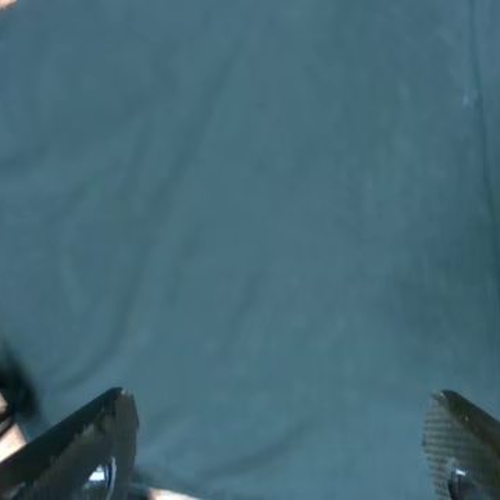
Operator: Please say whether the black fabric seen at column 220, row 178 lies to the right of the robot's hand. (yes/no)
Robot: No.
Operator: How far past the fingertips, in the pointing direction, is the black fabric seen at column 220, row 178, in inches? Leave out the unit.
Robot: 9.4
